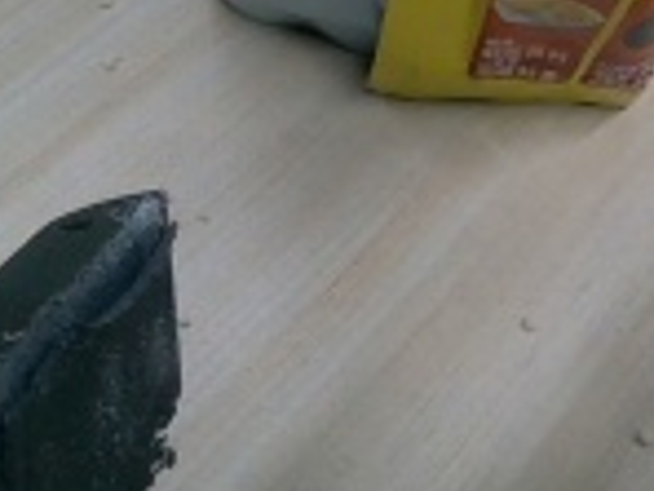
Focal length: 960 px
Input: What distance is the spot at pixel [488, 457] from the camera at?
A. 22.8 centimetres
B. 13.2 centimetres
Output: B
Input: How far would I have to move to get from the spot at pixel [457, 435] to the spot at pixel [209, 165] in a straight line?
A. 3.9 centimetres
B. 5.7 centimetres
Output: B
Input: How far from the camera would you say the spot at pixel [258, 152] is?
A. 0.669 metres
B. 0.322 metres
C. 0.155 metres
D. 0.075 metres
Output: C
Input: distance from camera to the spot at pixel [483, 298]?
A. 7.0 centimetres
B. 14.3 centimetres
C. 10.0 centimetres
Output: B
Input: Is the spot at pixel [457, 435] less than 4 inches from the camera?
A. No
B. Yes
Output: A
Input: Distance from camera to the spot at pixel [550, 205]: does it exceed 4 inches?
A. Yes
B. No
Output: A
